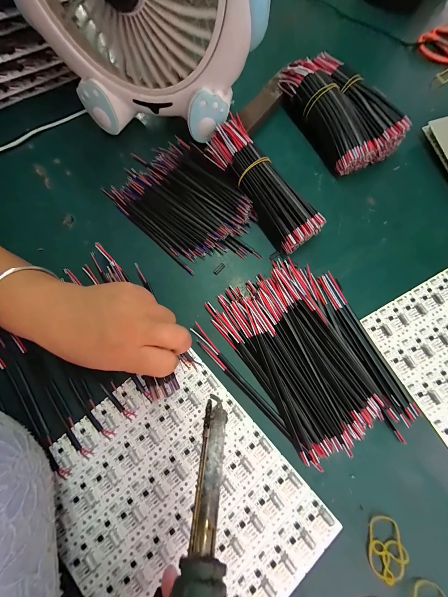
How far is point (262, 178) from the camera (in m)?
0.268
